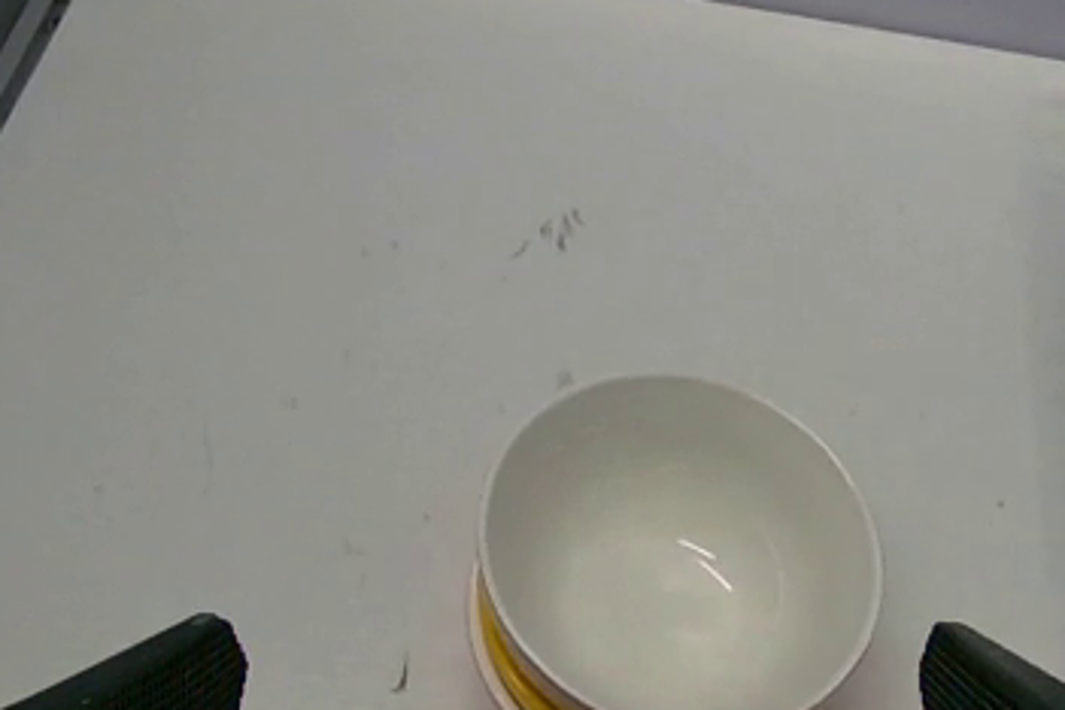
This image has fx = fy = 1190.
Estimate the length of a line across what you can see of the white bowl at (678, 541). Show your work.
Real span ≈ 11.3 cm
Opposite edges: (480, 561), (878, 561)
Span in pixels = 878 − 480 = 398 px
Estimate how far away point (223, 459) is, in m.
0.444
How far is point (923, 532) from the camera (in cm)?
45.9
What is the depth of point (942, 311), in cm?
51.7
